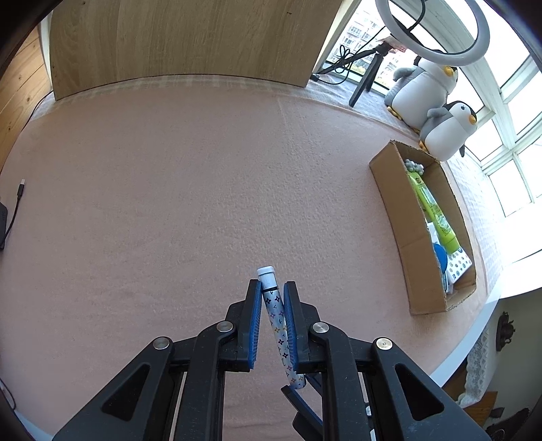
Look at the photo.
Q1. Quick check: how far is the point at (229, 257) from the point at (166, 152)?
Options: 8.7 centimetres | 24.6 centimetres | 14.7 centimetres
A1. 14.7 centimetres

Q2. Check if the point at (189, 142) is closer to camera than the point at (229, 257).
Options: No | Yes
A2. No

Q3. What's the z-distance of the point at (143, 119) from the camera?
Options: 179.2 centimetres | 88.9 centimetres | 21.9 centimetres | 44.1 centimetres
A3. 21.9 centimetres

Q4. Is it the point at (166, 152) or the point at (138, 236) that's closer to the camera?
Options: the point at (138, 236) | the point at (166, 152)
A4. the point at (138, 236)

Q5. What depth would a depth sensor at the camera report for the point at (205, 272)?
Options: 18.1 centimetres | 8.5 centimetres
A5. 18.1 centimetres

Q6. How far is the point at (264, 257) from where the picture was taken?
Options: 20.3 centimetres | 90.8 centimetres | 42.9 centimetres
A6. 20.3 centimetres

Q7. Give me the direct distance from the point at (189, 142) to the point at (205, 272).
Options: 32.1 centimetres | 132.3 centimetres | 65.1 centimetres | 15.8 centimetres
A7. 15.8 centimetres

